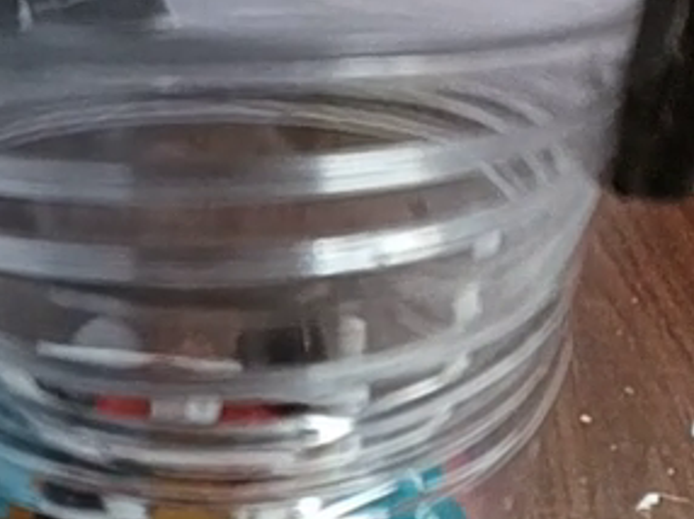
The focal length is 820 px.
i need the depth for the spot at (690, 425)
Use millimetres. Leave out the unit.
207

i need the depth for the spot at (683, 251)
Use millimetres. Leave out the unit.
279

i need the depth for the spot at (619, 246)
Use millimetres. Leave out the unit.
277

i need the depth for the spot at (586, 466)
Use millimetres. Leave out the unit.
192

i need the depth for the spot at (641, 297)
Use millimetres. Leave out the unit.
253

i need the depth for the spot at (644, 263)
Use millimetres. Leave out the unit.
270

